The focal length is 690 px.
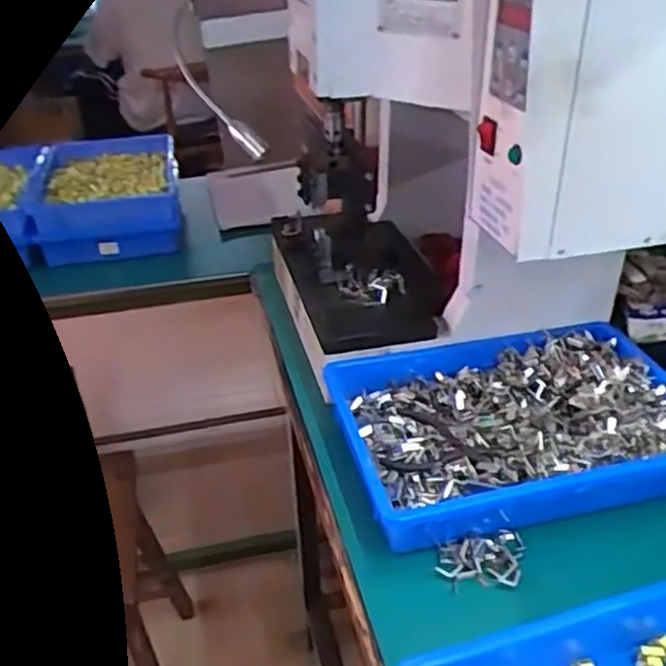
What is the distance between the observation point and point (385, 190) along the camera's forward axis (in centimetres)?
105.8

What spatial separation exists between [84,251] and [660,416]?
2.871ft

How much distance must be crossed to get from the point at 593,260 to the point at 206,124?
2.009 m

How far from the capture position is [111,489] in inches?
44.21

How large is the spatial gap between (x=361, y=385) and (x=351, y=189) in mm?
244

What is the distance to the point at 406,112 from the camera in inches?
37.57

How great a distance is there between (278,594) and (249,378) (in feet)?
2.759

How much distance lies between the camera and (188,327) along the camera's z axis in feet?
7.001

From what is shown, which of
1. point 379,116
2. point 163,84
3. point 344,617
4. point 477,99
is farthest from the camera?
point 163,84

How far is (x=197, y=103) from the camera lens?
8.195ft

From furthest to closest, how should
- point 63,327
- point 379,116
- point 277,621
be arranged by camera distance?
point 63,327 > point 277,621 > point 379,116

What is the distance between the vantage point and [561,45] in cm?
52.1

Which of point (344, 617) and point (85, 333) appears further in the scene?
point (85, 333)

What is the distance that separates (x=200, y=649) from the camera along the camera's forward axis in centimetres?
136.1

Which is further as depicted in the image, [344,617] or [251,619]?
[251,619]

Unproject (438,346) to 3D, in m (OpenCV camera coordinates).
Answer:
(0.122, 0.015, 0.803)

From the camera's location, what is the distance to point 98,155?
1.339 metres

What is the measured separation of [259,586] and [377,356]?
2.643ft

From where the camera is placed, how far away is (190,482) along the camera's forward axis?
1733 millimetres

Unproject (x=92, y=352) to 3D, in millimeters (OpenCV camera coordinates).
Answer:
(-733, 61, 2113)

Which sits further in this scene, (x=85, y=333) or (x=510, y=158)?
(x=85, y=333)

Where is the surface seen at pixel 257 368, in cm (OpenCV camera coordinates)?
(-23.1, 10.9, 212.5)

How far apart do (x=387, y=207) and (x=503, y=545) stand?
595 mm
